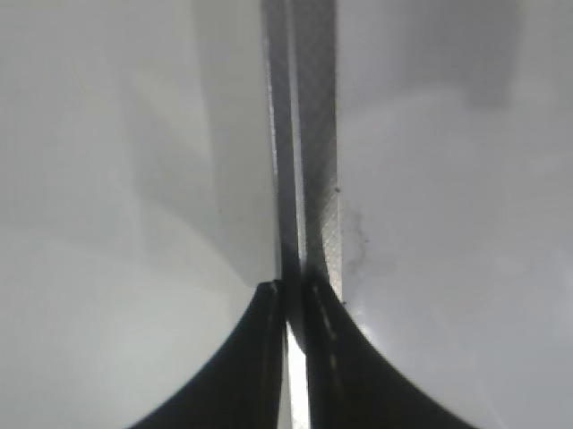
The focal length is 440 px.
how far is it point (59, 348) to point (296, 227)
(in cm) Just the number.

10.4

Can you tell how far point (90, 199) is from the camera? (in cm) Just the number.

14.5

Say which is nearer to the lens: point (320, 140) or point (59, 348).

point (320, 140)

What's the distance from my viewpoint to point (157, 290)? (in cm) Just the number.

15.7

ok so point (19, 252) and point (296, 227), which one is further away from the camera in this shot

point (19, 252)

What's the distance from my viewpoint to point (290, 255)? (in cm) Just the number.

13.2

